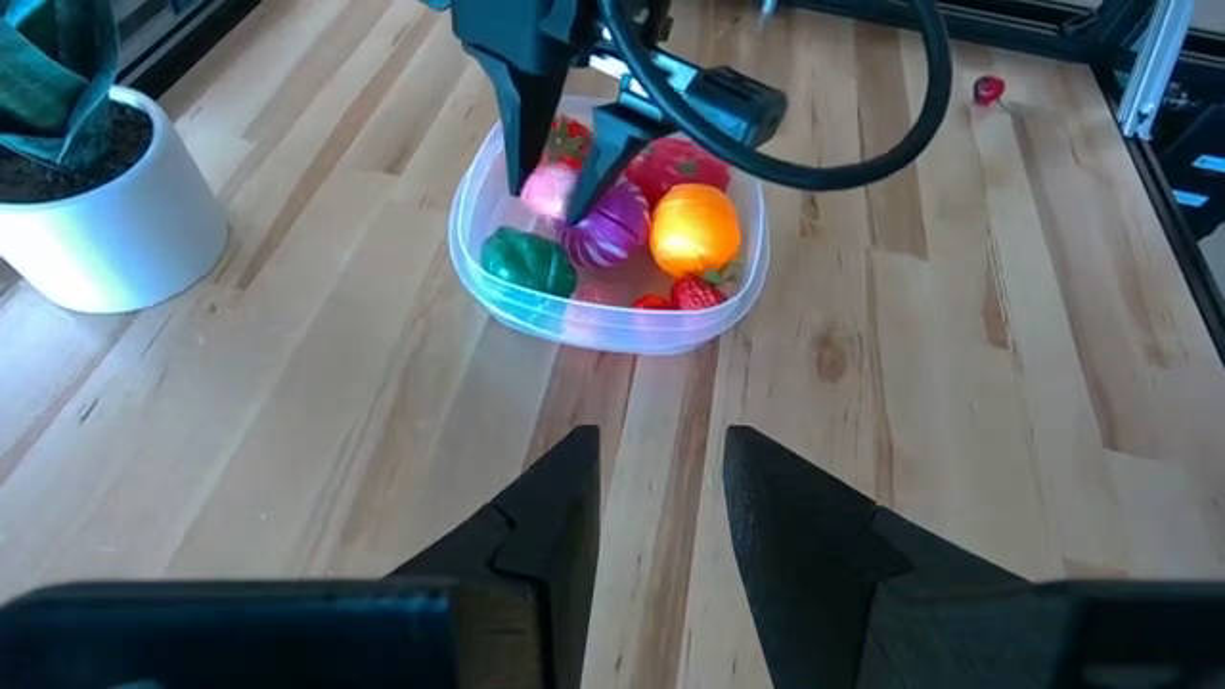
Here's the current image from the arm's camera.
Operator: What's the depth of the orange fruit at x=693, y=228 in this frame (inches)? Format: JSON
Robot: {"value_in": 12.8}
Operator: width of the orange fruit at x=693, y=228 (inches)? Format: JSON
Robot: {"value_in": 1.9}
